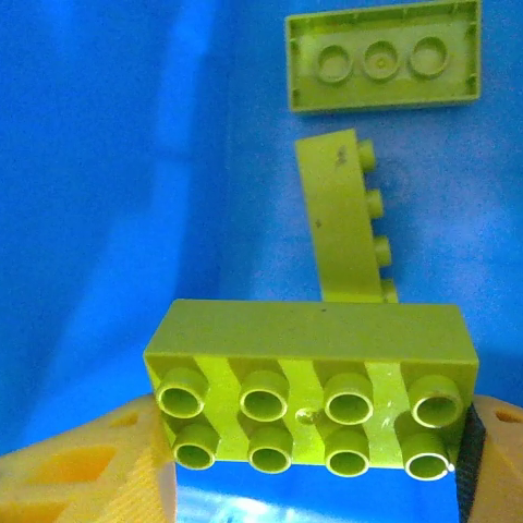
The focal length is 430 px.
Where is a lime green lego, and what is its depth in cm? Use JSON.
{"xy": [412, 53], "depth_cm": 14.5}
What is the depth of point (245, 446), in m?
0.093
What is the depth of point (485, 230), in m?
0.159
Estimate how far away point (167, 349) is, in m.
0.081
